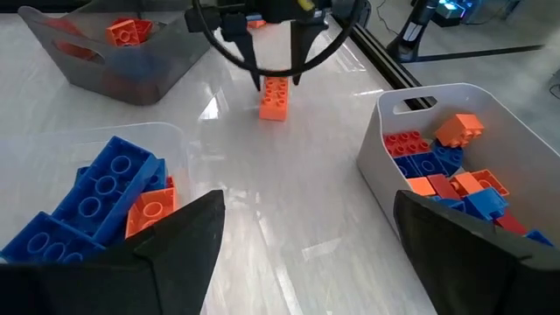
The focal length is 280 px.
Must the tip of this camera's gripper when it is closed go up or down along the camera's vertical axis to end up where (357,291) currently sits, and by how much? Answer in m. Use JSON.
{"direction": "down", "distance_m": 0.092}

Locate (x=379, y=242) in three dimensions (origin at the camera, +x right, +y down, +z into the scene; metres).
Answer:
(0.092, 0.079, 0.265)

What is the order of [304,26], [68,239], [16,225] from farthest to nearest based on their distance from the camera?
[304,26] → [16,225] → [68,239]

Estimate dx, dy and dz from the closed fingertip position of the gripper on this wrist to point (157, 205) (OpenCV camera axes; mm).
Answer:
(-96, 14, 88)

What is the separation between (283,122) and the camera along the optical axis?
0.351m

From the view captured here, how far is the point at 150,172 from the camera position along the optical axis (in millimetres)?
203

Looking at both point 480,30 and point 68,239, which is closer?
point 68,239

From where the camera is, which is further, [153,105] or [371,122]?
[153,105]

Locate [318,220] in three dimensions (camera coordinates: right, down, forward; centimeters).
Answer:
(3.6, 5.9, 27.2)

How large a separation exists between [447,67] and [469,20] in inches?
39.17

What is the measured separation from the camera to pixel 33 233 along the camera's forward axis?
0.576 ft

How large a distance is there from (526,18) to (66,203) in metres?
4.219

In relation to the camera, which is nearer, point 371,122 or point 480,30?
point 371,122

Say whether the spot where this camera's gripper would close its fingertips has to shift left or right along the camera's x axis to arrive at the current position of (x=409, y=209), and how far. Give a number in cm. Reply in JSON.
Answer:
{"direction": "right", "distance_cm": 3.2}

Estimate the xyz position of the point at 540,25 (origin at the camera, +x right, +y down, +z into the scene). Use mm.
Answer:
(2690, -1374, 2923)

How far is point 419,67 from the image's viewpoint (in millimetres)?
2120

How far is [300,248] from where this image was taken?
25.2 centimetres

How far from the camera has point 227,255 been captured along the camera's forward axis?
0.241 m

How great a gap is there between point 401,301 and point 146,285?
23.6cm

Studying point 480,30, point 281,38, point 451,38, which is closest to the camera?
point 281,38

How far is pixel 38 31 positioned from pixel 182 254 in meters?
0.347

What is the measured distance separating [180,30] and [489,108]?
348 mm

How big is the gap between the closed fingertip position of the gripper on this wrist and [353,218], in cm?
18.3

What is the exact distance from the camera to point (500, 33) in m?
2.692

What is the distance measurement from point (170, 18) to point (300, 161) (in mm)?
332

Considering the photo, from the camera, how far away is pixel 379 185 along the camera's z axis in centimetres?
27.9

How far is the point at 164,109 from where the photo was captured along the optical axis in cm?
34.1
